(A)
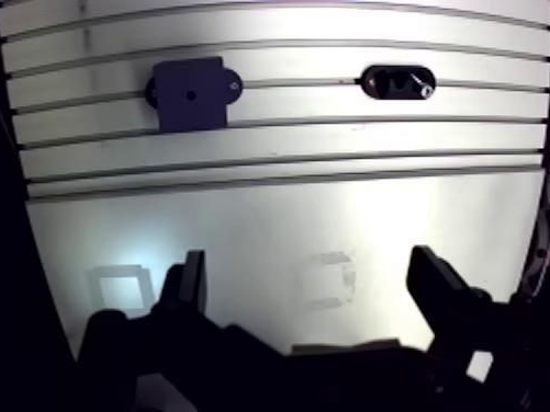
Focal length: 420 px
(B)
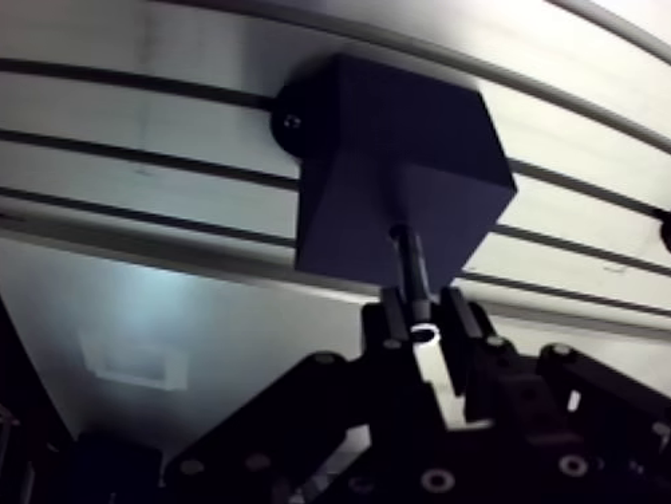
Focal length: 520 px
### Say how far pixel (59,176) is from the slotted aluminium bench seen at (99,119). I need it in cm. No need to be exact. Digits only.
6

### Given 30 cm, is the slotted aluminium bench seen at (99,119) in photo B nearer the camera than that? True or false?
True.

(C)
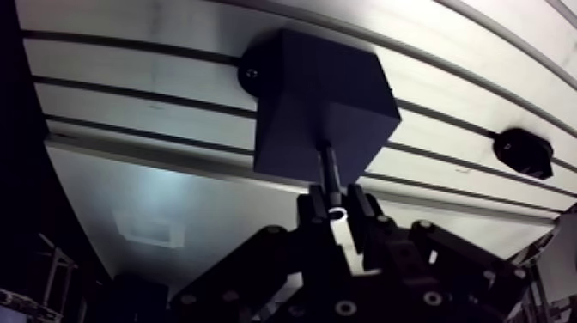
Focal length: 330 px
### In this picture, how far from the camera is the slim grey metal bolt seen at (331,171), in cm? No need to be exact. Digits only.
18

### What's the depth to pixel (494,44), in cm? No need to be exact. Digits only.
21

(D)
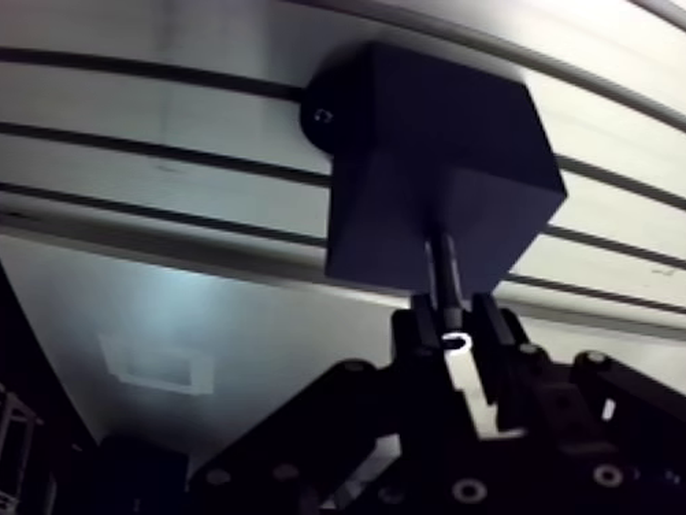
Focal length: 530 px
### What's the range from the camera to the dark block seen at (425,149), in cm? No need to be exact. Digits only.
17

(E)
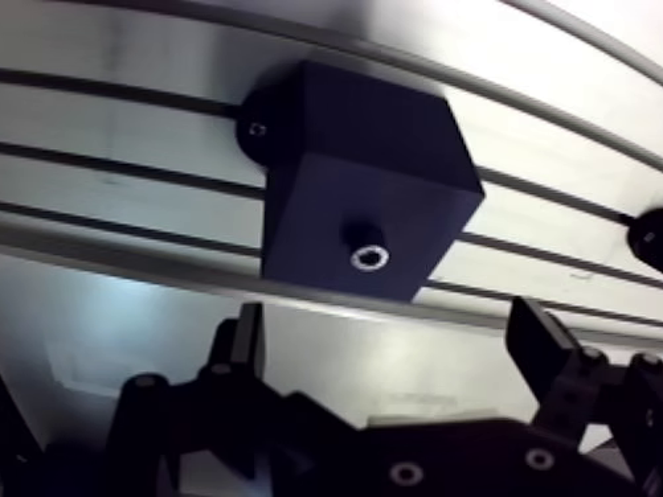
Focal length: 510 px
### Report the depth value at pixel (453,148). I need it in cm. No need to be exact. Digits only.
21

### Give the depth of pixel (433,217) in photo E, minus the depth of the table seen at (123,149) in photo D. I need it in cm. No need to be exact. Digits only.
-6

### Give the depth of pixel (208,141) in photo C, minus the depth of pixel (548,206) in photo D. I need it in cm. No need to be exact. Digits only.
12

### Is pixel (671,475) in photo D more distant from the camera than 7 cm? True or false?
True.

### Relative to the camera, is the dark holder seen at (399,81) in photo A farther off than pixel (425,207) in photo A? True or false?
False.

